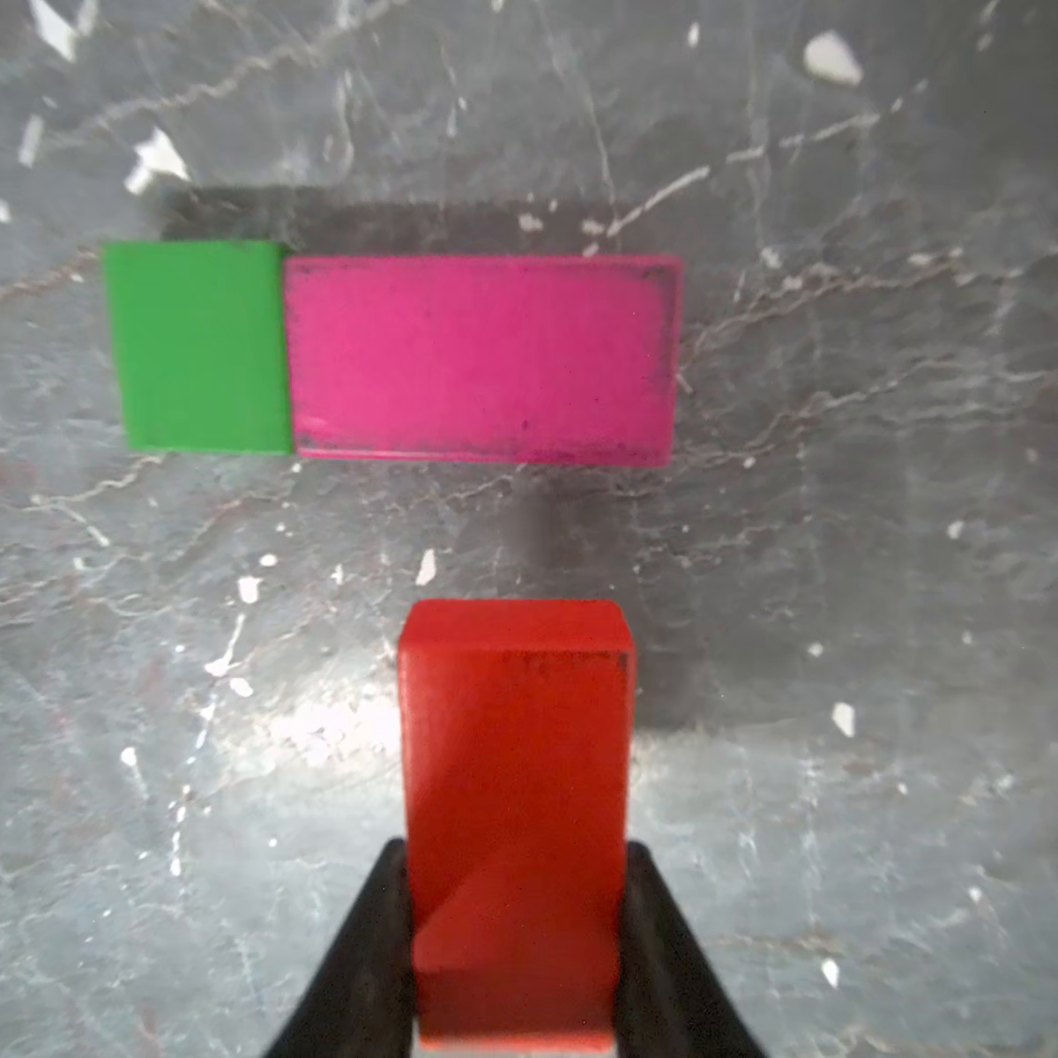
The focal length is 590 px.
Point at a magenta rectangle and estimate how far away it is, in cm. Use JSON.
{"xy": [484, 356], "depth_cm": 9.1}
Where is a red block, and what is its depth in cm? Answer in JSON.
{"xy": [517, 778], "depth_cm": 7.4}
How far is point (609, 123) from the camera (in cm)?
9.6
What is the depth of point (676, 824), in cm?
12.4
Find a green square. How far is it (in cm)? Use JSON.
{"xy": [199, 346], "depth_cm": 9.4}
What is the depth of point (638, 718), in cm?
11.9
